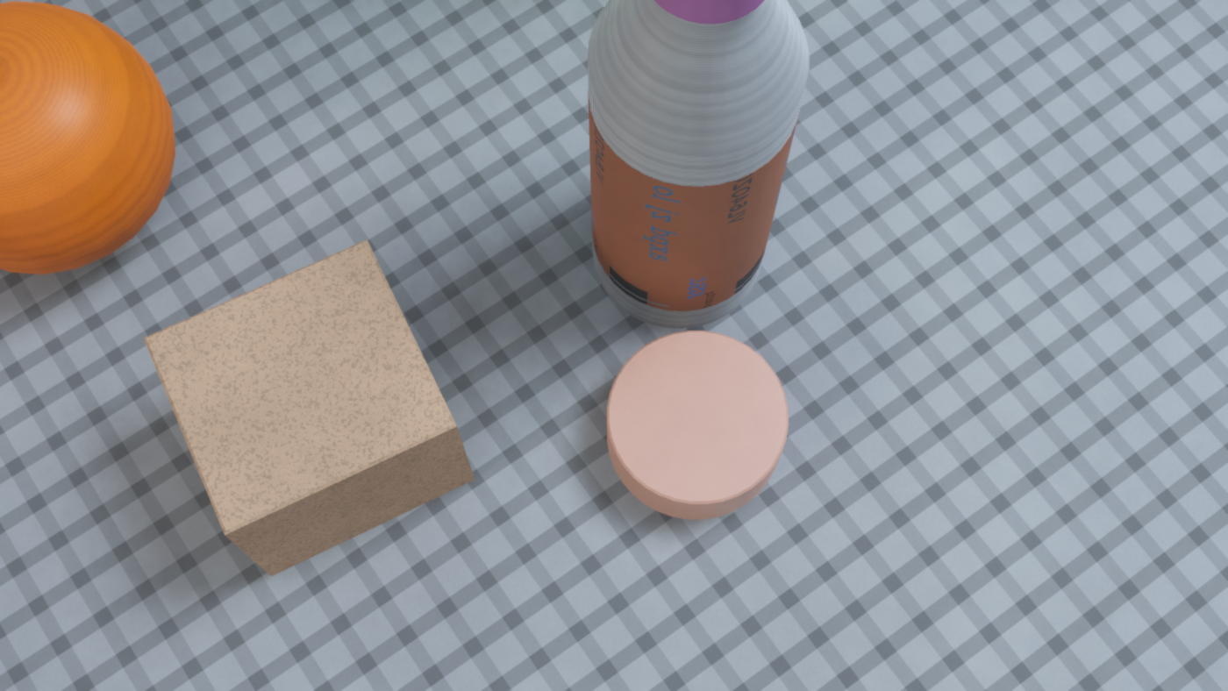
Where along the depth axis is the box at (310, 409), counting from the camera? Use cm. 38.3 cm.
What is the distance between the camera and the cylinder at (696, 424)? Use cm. 42.0 cm.
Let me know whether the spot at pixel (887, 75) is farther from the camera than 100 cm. No.
